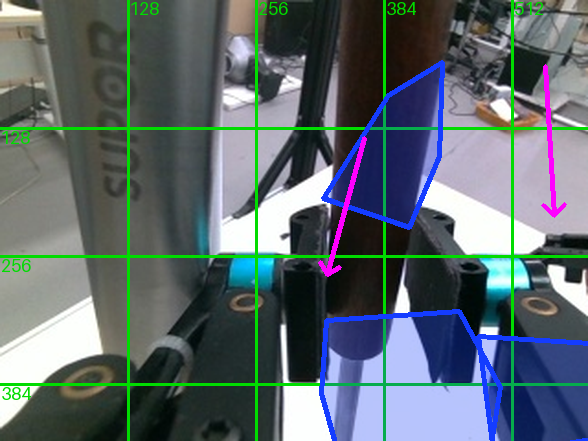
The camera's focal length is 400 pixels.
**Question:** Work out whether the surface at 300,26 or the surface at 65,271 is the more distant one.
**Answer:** the surface at 300,26

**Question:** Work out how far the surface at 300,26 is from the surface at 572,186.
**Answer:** 7.6 ft

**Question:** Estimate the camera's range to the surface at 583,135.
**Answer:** 9.4 ft

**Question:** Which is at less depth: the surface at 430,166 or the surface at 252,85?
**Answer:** the surface at 430,166

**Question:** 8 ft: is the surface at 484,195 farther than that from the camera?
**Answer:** no

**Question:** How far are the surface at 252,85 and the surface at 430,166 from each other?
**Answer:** 4.0 ft

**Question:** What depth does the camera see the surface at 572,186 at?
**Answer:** 7.2 ft

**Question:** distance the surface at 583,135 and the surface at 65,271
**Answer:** 11.2 ft

